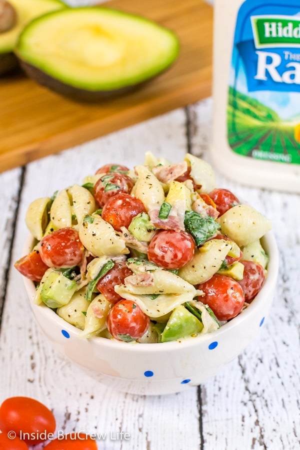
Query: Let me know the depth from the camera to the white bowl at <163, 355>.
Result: The white bowl at <163, 355> sits about 42.5 centimetres away.
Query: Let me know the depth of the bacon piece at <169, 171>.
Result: The bacon piece at <169, 171> sits about 47.4 centimetres away.
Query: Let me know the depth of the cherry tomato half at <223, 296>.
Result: The cherry tomato half at <223, 296> sits about 42.8 centimetres away.
